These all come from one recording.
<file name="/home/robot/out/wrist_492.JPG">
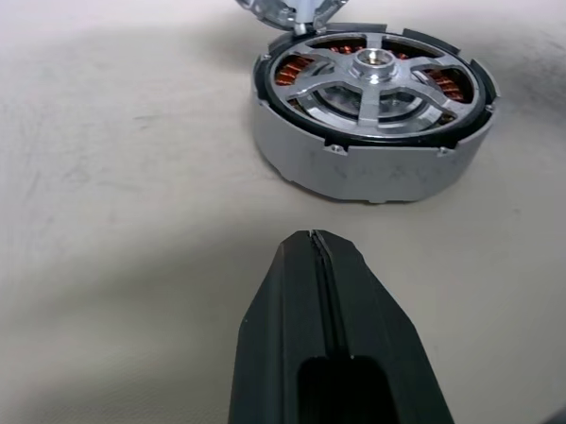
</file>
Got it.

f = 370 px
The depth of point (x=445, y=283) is 117 millimeters.
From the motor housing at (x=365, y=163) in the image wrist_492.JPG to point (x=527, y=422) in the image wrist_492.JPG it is 82 millimeters.
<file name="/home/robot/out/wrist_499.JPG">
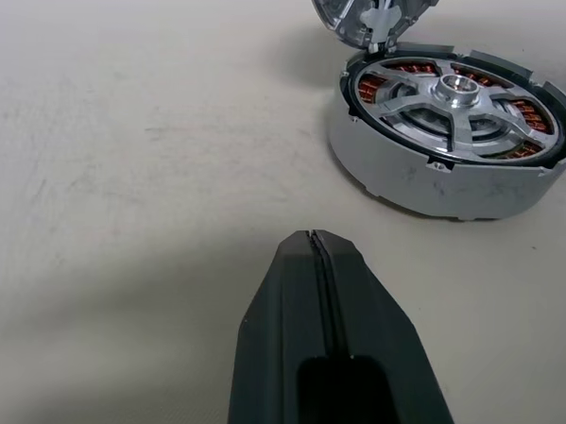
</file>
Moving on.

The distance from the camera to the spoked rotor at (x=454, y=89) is 145 millimeters.
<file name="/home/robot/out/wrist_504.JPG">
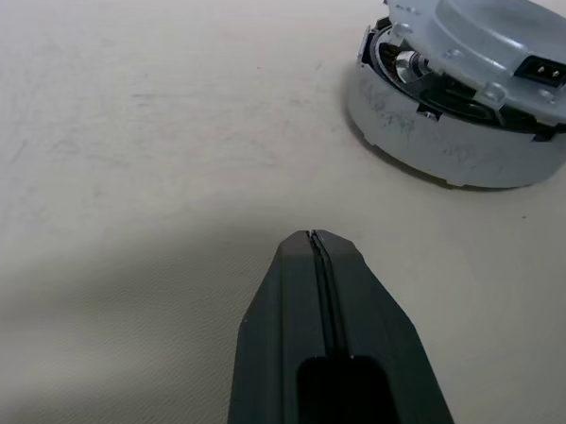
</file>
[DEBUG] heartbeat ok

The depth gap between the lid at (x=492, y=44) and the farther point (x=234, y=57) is 75 millimeters.
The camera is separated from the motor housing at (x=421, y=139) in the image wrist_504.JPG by 128 millimeters.
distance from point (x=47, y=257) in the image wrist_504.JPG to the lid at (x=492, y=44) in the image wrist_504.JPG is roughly 148 millimeters
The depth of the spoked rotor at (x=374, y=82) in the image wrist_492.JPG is 146 millimeters.
